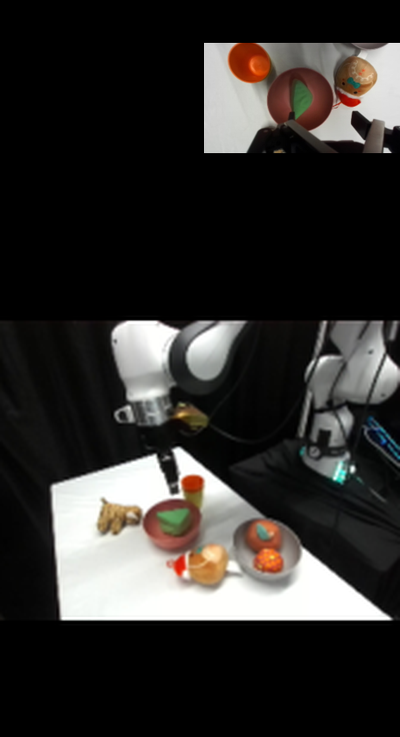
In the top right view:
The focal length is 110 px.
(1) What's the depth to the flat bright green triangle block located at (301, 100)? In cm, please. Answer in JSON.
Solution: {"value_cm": 31.2}
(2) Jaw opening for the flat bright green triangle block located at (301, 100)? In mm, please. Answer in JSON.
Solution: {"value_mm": 62}
